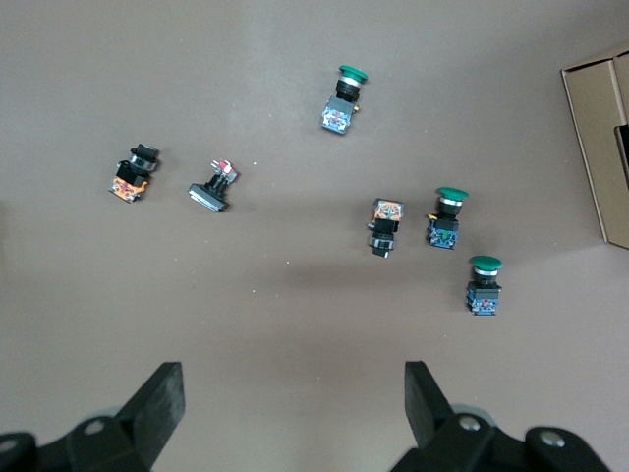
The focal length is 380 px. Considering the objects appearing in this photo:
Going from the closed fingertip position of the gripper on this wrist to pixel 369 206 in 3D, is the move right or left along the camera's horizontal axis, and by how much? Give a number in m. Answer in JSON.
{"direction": "right", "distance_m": 0.082}

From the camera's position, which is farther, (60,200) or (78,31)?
(60,200)

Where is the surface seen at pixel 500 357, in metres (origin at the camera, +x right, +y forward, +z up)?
(0.276, 0.567, -0.180)

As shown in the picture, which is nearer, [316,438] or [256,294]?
[256,294]

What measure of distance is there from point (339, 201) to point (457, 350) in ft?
0.940

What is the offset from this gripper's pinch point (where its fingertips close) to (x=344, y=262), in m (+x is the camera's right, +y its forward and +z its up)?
(0.050, 0.379, 0.025)

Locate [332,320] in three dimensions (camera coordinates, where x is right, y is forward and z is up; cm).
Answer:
(2.3, 56.4, -12.2)

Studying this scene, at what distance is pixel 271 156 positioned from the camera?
51.4 centimetres

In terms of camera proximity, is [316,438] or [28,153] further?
[316,438]

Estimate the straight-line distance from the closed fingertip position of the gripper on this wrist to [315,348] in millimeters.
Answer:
425

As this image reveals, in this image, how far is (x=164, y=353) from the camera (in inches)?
23.09

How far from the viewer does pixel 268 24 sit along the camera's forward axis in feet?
1.568

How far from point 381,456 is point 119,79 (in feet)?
2.245

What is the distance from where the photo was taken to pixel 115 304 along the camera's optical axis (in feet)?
1.872

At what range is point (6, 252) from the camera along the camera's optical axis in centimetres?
55.8

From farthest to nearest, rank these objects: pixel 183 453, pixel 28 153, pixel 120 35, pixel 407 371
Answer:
pixel 183 453, pixel 28 153, pixel 120 35, pixel 407 371

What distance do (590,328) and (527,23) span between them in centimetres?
43.2

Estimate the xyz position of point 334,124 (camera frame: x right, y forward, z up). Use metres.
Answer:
(0.022, 0.477, 0.142)

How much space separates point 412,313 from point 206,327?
308mm

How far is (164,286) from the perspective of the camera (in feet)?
1.843

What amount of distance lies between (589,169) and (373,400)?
17.63 inches

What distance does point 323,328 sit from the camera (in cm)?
56.7

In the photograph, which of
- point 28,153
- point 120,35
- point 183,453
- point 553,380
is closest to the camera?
point 120,35

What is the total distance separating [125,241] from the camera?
54.8 centimetres

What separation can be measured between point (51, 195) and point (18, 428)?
1.326ft

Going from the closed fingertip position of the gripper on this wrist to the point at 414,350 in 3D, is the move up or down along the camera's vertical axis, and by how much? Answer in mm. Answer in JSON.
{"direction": "down", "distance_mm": 110}

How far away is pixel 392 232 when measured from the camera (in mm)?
507
